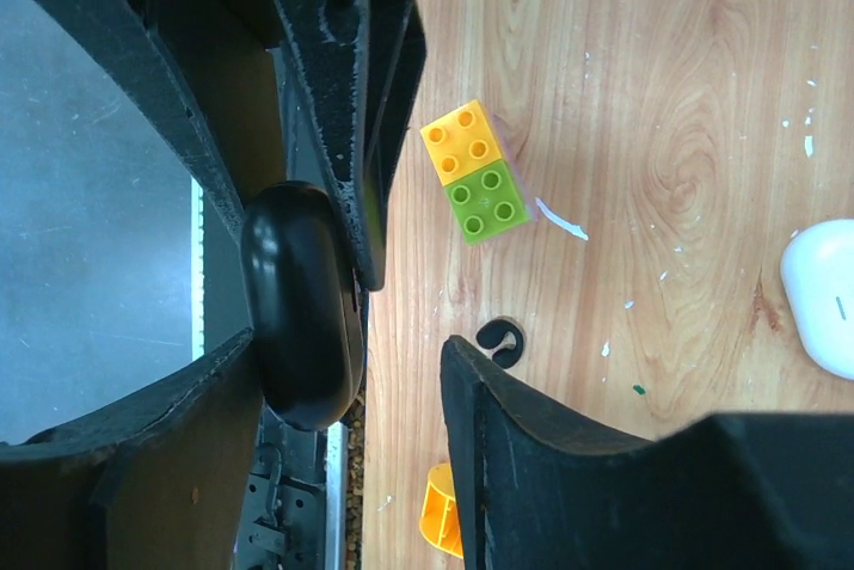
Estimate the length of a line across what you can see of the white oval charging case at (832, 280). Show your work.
True size: about 6.3 cm
Endpoints: (832, 220), (832, 372)
Size in pixels = 372 - 220 = 152 px
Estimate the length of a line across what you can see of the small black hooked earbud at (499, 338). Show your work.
True size: about 2.6 cm
Endpoints: (485, 324), (519, 358)
Size in pixels = sqrt((519 - 485)^2 + (358 - 324)^2) = 48 px
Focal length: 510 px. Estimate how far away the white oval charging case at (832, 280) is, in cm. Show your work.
Depth = focal length * true size / size in pixels = 510 * 6.3 / 152 = 21.1 cm
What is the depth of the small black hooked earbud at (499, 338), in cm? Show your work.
Depth = focal length * true size / size in pixels = 510 * 2.6 / 48 = 27.6 cm
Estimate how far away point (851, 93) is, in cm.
21.4
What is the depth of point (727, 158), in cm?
23.4
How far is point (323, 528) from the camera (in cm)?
35.2
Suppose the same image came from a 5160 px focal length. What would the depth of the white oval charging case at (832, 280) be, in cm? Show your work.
Depth = focal length * true size / size in pixels = 5160 * 6.3 / 152 = 213.9 cm
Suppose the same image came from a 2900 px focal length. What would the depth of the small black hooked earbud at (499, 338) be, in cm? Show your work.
Depth = focal length * true size / size in pixels = 2900 * 2.6 / 48 = 157.1 cm
